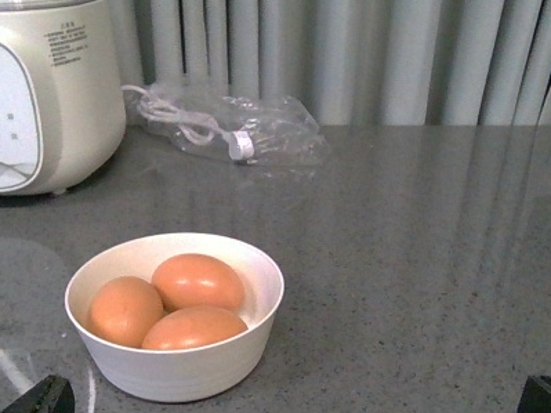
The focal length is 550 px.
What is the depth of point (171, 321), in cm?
27.7
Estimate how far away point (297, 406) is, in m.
0.285
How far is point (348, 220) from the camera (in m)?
0.474
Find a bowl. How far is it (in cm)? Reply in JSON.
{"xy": [192, 375], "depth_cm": 26.6}
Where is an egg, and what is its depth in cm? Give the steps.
Position in the image: (199, 326)
Endpoints: (146, 335), (240, 319)
Span in pixels = √((240 − 146)² + (335 − 319)²) = 95 px
Actual span ≈ 4.8 cm
Distance = focal length × actual span ÷ span in pixels = 550 × 4.8 ÷ 95 = 27.8 cm
